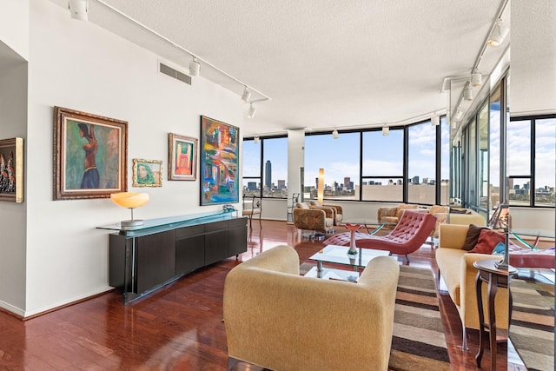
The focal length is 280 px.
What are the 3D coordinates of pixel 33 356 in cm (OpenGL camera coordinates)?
(-176, -123, -200)

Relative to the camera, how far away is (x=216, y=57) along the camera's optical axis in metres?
3.76

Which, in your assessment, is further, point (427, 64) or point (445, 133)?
point (445, 133)

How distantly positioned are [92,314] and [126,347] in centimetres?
81

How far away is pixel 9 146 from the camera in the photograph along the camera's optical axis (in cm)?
261

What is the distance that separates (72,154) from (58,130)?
0.26 m

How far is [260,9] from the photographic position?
2725mm

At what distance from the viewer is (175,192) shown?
404 cm

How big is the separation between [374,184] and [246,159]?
15.0 ft

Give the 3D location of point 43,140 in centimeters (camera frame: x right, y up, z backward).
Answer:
(-224, 43, -264)

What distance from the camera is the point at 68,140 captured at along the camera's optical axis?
9.22 ft

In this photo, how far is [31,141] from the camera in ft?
8.42

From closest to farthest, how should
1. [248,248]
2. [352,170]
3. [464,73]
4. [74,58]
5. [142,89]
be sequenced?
[74,58] < [142,89] < [464,73] < [248,248] < [352,170]

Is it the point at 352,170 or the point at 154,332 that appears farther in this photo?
the point at 352,170

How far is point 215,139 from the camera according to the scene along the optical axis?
473 cm

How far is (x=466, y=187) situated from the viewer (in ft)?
15.0

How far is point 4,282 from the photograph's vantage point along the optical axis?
2.71 m

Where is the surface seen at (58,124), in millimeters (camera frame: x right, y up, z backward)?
(-2150, 596, -2719)

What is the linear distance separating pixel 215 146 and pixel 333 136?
4962mm

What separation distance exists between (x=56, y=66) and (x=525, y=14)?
3.62 m

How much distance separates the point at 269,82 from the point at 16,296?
4.15 metres

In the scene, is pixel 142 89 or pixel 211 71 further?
pixel 211 71

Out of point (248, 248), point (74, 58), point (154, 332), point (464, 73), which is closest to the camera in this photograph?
point (154, 332)
